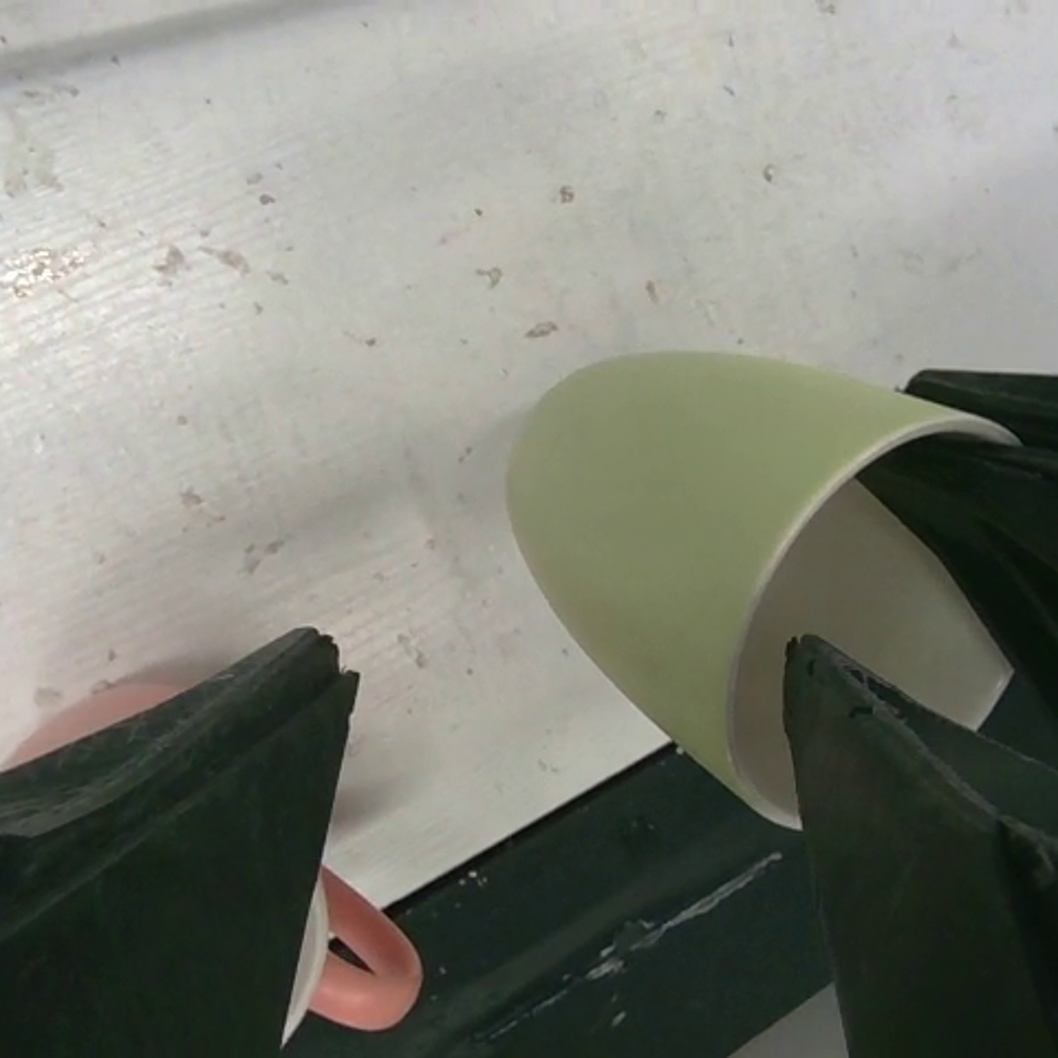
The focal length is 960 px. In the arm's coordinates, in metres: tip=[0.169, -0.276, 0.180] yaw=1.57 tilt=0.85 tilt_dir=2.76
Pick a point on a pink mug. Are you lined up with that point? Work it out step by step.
Pink mug: at (360, 997)
Spot straight below the gripper: (373, 537)
Error right in the picture ~ -0.020 m
Error up in the picture ~ -0.102 m
Picture right, in the arm's axes = (cos(yaw), sin(yaw)) = (cos(1.57), sin(1.57)) = (0.001, 1.000)
Picture up, in the arm's axes = (-sin(yaw), cos(yaw)) = (-1.000, 0.001)
Move = error right * picture right + error up * picture up = -0.020 * (0.001, 1.000) + (-0.102) * (-1.000, 0.001) = (0.102, -0.020) m
New position = tip + move = (0.169, -0.276) + (0.102, -0.020) = (0.271, -0.296) m
Length of the move = sqrt(0.102**2 + (-0.020)**2) = 0.104 m
Lined up (within 0.02 m)? 0.104 >= 0.02, so no
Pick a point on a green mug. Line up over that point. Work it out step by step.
Green mug: at (710, 545)
Spot straight below the gripper: (373, 537)
Error right in the picture ~ 0.026 m
Error up in the picture ~ 0.016 m
Picture right, in the arm's axes = (cos(yaw), sin(yaw)) = (cos(1.57), sin(1.57)) = (0.001, 1.000)
Picture up, in the arm's axes = (-sin(yaw), cos(yaw)) = (-1.000, 0.001)
Move = error right * picture right + error up * picture up = 0.026 * (0.001, 1.000) + 0.016 * (-1.000, 0.001) = (-0.016, 0.026) m
New position = tip + move = (0.169, -0.276) + (-0.016, 0.026) = (0.153, -0.250) m
Length of the move = sqrt((-0.016)**2 + 0.026**2) = 0.031 m
Lined up to begin with (within 0.02 m)? 0.031 >= 0.02, so no
